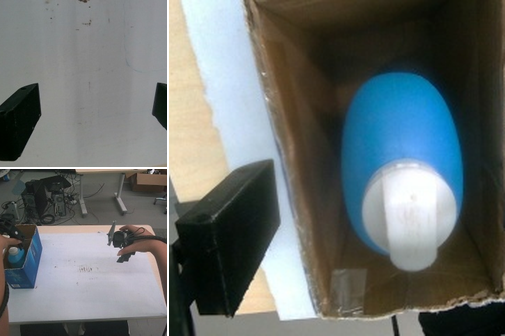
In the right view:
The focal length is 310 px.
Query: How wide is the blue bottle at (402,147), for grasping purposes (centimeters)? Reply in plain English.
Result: The physical width of the blue bottle at (402,147) comes out to 5.2 centimeters.
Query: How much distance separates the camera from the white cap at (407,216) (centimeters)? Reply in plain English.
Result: From the viewpoint of this photo, the white cap at (407,216) is 9.9 centimeters away.
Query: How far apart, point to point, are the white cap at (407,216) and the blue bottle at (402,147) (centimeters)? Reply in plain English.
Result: Measured point to point, the white cap at (407,216) and the blue bottle at (402,147) are 3.1 centimeters apart.
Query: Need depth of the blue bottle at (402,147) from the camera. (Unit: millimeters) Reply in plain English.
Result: The z-distance from the camera to the blue bottle at (402,147) is 118 millimeters.
